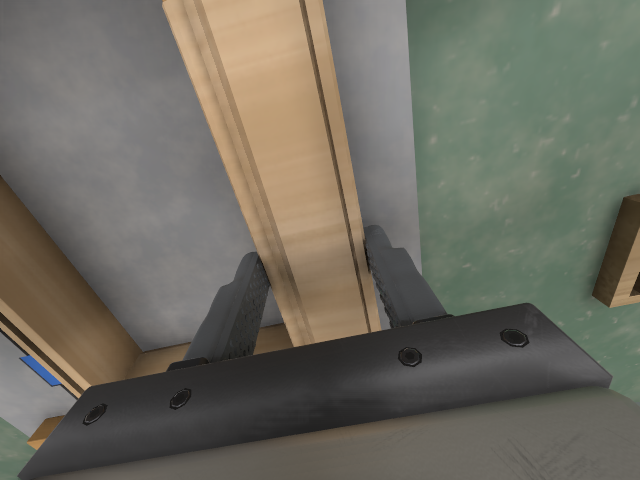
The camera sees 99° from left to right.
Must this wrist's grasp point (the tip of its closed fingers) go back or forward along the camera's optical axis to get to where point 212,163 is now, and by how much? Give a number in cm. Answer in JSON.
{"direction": "forward", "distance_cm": 4.8}

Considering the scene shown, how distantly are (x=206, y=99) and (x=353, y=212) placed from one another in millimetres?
77

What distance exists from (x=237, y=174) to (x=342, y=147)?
0.158 ft

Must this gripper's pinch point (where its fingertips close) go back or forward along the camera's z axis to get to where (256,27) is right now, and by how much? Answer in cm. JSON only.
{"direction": "back", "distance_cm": 5.7}

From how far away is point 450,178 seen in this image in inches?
8.87

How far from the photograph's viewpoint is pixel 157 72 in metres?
0.172

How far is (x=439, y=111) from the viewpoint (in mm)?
201

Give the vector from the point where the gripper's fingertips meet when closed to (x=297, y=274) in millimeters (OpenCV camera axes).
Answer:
(-9, 10, -11)

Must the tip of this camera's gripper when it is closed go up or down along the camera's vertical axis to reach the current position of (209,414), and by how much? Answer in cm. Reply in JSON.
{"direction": "down", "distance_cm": 2.7}

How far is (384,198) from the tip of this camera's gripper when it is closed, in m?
0.053

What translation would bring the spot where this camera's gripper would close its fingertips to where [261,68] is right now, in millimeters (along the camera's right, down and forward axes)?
(-19, -72, -52)

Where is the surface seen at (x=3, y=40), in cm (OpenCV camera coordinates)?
(-18.8, -11.9, 16.1)

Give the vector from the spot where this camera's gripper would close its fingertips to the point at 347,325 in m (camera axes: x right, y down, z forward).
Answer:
(0.019, 0.042, 0.005)

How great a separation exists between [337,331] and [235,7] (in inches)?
6.06

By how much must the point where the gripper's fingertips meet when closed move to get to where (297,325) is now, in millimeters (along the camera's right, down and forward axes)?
(-11, 44, 11)

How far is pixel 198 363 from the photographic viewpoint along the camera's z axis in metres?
0.081

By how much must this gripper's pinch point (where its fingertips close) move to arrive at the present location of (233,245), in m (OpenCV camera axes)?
(-0.071, -0.003, 0.081)

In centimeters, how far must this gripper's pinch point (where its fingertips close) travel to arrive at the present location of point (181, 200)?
12.7

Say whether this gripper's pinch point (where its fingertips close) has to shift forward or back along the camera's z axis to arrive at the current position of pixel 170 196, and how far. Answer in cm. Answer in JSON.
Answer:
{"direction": "forward", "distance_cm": 5.8}

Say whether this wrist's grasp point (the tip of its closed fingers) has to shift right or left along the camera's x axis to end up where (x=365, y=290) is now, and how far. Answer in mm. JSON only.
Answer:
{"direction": "right", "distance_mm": 28}
